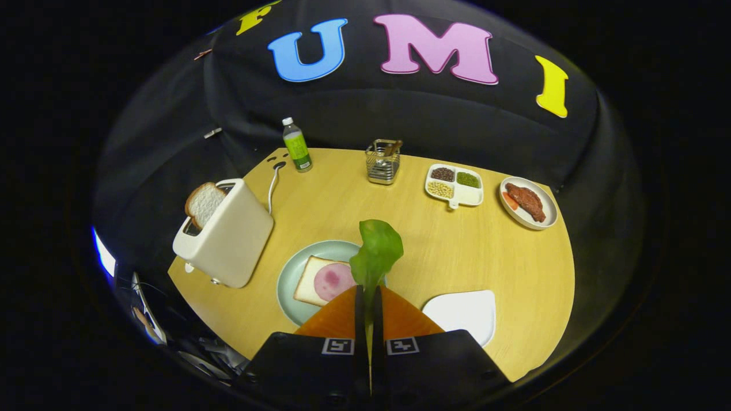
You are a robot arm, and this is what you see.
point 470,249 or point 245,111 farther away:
Point 245,111
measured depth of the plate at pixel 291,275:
322 millimetres
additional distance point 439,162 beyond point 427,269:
272 millimetres
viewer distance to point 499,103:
405 millimetres
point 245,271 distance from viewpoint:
320 millimetres
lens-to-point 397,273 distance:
332 millimetres
